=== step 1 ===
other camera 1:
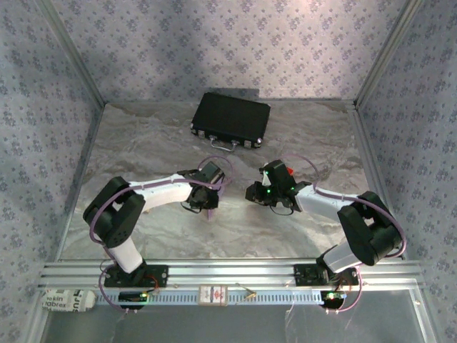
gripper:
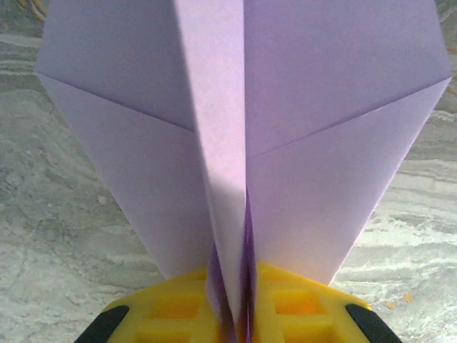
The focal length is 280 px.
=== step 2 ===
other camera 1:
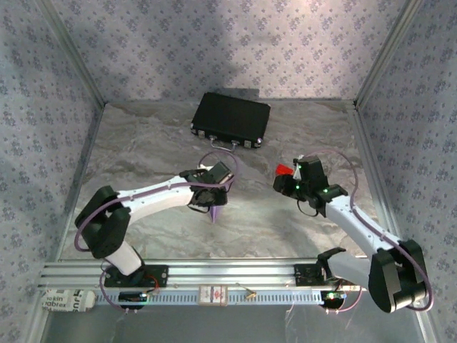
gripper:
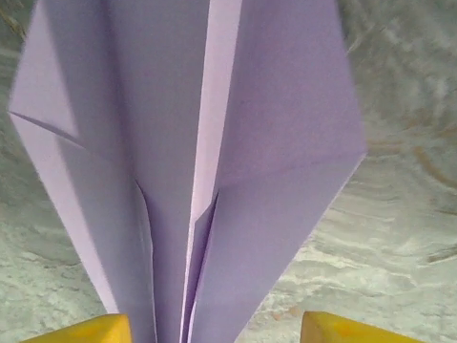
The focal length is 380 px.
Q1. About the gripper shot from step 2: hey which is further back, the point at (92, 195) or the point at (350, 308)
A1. the point at (350, 308)

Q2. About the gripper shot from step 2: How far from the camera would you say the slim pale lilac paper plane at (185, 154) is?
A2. around 115 mm

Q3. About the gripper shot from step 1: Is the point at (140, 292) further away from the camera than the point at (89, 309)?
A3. no

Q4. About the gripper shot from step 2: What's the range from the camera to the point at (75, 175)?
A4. around 109 mm

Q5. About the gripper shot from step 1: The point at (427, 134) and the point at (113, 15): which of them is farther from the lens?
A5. the point at (427, 134)

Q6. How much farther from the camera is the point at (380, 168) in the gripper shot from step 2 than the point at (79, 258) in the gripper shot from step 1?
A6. 76 mm

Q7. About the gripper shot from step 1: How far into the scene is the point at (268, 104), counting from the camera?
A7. around 67 mm

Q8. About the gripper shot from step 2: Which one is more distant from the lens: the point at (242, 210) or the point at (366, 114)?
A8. the point at (366, 114)

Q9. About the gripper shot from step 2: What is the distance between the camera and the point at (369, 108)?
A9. around 160 mm

